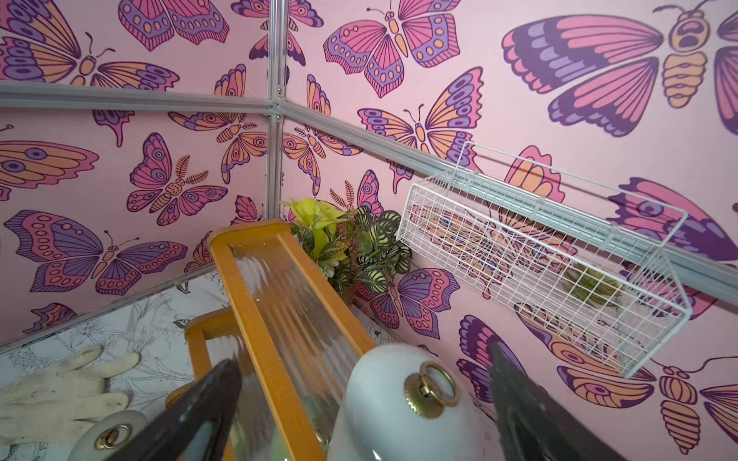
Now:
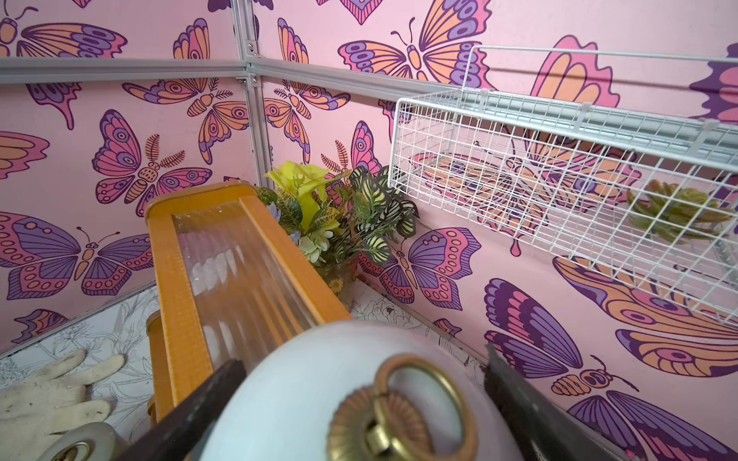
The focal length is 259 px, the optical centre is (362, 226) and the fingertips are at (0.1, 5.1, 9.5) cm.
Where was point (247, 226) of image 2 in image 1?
[287, 259]
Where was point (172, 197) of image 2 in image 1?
[230, 230]
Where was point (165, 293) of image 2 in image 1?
[241, 310]
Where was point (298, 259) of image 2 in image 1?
[330, 291]
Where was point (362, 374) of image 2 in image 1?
[412, 368]
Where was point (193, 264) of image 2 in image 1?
[250, 288]
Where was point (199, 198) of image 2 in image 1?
[249, 231]
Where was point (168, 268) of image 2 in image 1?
[236, 290]
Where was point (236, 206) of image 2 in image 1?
[275, 239]
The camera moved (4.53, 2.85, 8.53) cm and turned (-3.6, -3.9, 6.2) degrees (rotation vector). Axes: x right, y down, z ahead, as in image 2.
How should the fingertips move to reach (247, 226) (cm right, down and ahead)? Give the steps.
Same point in image 1: (287, 259)
Lens distortion: small
With the camera's turn undone = (287, 259) rotated by (3.6, 3.9, -6.2) degrees = (309, 249)
Disparity in x = 309 - 247 = 62 px
Pixels from centre = 309 - 362 = -53 px
Depth = (focal length · move right - pixels from centre · move ahead) / disparity = (259 · 4.53 - (-53) · 8.53) / 62 = (1173.27 - (-452.09)) / 62 = 1625.36 / 62 = 26.2 cm
Right of the camera = (x - centre x) · depth / focal length = (247 - 362) · 26.2 / 259 = -11.6 cm
Down from the camera = (y - centre y) · depth / focal length = (226 - 226) · 26.2 / 259 = 0.0 cm
Offset = (right, down, depth) - fingertips = (-11.6, 0.0, 26.2) - (0.1, 5.1, 9.5) = (-11.7, -5.1, 16.7) cm
Between the fingers? no
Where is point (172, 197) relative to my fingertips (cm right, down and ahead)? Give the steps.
Same point in image 1: (230, 230)
Lens distortion: small
With the camera's turn undone = (230, 230) rotated by (3.6, 3.9, -6.2) degrees = (252, 227)
Disparity in x = 252 - 172 = 80 px
Pixels from centre = 252 - 362 = -110 px
Depth = (focal length · move right - pixels from centre · move ahead) / disparity = (259 · 4.53 - (-110) · 8.53) / 80 = (1173.27 - (-938.3)) / 80 = 2111.57 / 80 = 26.4 cm
Right of the camera ≈ -19.4 cm
Down from the camera ≈ -2.8 cm
Offset = (right, down, depth) - fingertips = (-19.4, -2.8, 26.4) - (0.1, 5.1, 9.5) = (-19.5, -7.9, 16.9) cm
Between the fingers? no
